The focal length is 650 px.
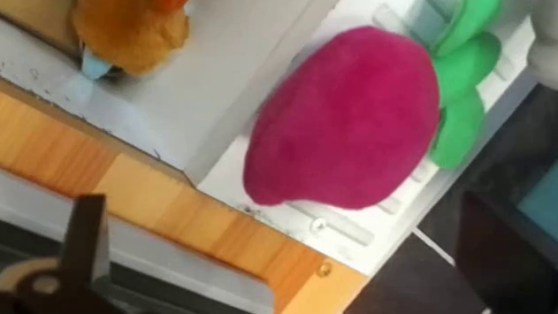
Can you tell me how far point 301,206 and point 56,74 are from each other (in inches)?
4.31

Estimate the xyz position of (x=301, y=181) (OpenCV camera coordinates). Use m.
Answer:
(0.006, 0.008, 0.202)

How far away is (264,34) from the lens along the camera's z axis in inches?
9.63

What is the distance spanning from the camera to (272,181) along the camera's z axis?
0.665 ft

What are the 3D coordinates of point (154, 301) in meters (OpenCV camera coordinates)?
(-0.040, 0.047, 0.206)

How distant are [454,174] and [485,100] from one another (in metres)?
0.035

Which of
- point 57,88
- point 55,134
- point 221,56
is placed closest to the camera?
point 55,134

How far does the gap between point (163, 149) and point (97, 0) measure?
6.3 cm

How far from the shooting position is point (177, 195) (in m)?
0.227

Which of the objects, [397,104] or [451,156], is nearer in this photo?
[397,104]

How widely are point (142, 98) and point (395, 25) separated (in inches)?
4.17

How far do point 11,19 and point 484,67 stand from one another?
0.594ft

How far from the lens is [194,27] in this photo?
10.80 inches

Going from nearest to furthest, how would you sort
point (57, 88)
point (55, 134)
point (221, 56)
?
1. point (55, 134)
2. point (57, 88)
3. point (221, 56)

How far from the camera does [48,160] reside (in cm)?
19.3

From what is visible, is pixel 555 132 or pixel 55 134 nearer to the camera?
pixel 55 134

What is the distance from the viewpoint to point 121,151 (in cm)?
20.7

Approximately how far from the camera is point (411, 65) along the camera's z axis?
214 mm

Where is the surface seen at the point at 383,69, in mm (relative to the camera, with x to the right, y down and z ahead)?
(32, -27, 209)

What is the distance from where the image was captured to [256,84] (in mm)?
236

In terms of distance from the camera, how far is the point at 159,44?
253 mm

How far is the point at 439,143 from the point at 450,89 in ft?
0.085

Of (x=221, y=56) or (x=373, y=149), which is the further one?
(x=221, y=56)
